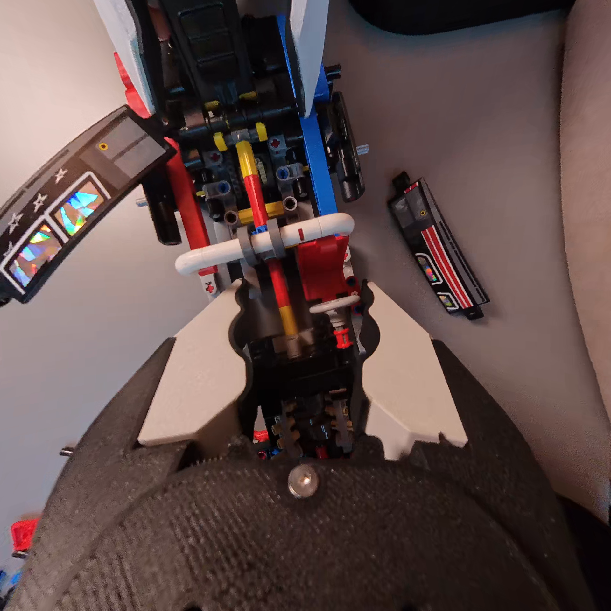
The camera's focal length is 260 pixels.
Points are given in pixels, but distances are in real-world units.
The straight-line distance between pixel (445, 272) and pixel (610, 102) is 120 mm.
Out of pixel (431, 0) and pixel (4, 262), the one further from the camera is pixel (431, 0).
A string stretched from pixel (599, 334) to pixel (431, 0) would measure 221 mm.
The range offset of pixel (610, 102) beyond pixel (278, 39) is 26 mm.
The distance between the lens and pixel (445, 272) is 155 mm.
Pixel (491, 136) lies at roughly 165 mm from the camera.
